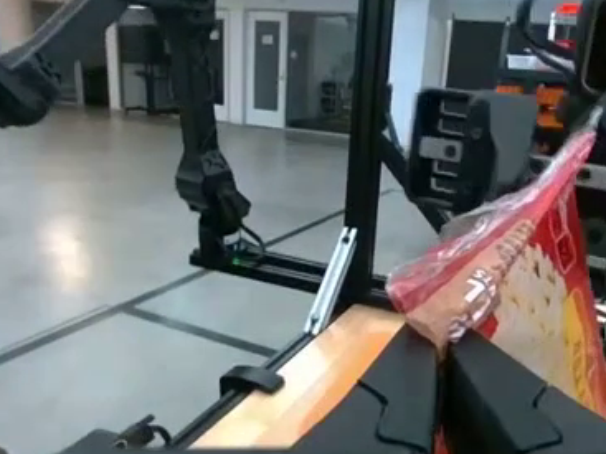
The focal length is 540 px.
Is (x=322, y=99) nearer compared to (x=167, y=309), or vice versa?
(x=167, y=309)

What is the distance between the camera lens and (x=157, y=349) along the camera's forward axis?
2.269 m

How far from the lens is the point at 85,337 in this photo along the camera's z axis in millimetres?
2358

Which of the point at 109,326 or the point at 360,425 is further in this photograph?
the point at 109,326

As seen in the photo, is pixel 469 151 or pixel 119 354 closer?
pixel 469 151

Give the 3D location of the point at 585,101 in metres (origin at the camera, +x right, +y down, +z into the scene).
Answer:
(0.128, -0.057, 0.228)

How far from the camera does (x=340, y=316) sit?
68.5 centimetres

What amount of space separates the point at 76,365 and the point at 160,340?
0.330 metres

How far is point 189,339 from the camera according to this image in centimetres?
235.7

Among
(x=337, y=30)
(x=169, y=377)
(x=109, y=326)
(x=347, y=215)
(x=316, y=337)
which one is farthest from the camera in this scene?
(x=337, y=30)

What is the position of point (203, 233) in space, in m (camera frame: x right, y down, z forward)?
(-0.146, 0.011, 0.836)

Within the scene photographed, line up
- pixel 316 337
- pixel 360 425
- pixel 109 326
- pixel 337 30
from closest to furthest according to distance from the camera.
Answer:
1. pixel 360 425
2. pixel 316 337
3. pixel 109 326
4. pixel 337 30

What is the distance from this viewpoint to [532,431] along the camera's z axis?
2.26 inches

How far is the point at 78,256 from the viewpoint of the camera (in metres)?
3.255

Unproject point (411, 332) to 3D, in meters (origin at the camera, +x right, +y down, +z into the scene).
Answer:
(0.020, 0.019, 0.093)

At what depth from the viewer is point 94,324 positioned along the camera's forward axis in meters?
2.470

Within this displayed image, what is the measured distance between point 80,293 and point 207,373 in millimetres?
1032

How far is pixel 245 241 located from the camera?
850 mm

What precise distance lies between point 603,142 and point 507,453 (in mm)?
201

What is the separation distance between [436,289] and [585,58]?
0.183 meters

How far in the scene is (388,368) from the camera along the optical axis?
0.256 feet

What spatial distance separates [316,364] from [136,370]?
1720mm

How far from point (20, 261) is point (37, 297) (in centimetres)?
56.4
